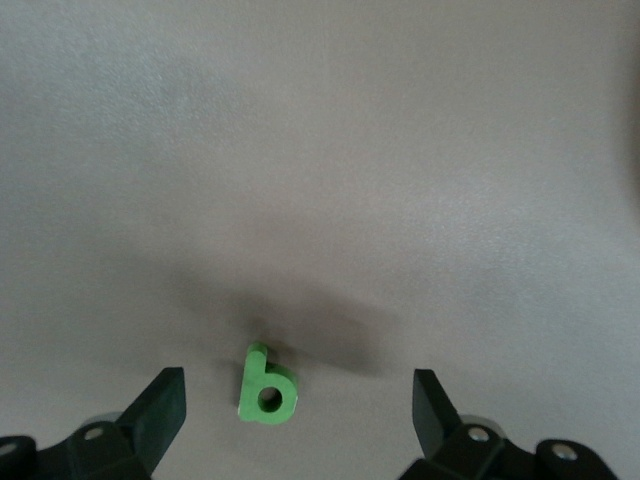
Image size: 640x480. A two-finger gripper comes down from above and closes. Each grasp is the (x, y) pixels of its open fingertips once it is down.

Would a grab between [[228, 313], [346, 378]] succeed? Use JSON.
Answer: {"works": false, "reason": "slips"}

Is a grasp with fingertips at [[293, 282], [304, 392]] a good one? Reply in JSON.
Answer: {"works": false, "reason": "finger_hits_object"}

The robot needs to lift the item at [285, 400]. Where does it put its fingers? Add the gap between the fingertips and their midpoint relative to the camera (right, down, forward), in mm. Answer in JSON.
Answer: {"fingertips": [[216, 377], [323, 385]], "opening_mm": 46, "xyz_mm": [-23, 59, 166]}

